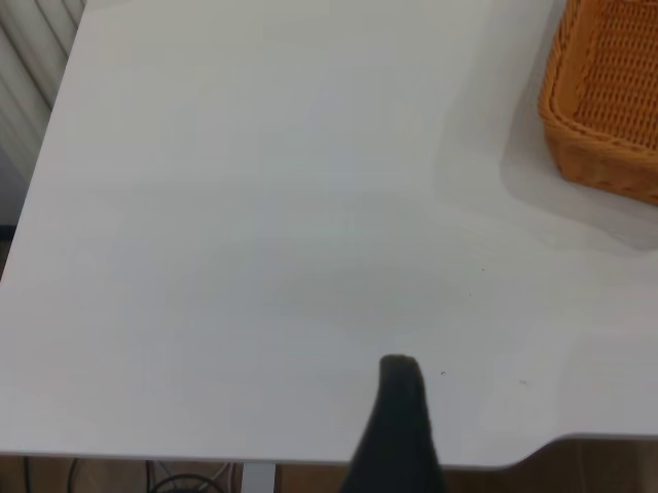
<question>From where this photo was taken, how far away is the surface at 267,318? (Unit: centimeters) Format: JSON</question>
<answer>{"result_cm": 51.6}</answer>
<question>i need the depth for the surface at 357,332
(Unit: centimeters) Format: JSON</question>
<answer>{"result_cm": 50.8}</answer>
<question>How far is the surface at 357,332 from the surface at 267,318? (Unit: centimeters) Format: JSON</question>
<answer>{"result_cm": 7.4}</answer>
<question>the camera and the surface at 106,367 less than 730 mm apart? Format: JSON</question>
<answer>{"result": true}</answer>
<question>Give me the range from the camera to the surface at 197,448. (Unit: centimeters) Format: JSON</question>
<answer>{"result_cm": 47.2}</answer>
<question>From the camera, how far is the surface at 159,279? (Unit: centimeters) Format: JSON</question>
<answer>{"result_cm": 53.7}</answer>
